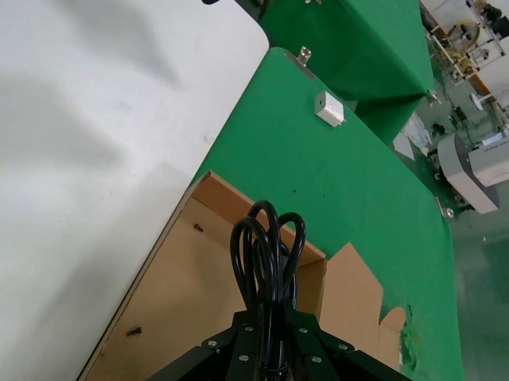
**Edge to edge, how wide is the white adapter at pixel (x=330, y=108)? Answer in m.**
Roughly 0.068 m.

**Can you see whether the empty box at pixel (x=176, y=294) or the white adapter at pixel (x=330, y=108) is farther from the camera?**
The white adapter.

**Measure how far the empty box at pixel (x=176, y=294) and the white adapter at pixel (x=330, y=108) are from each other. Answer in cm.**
Roughly 42.8 cm.

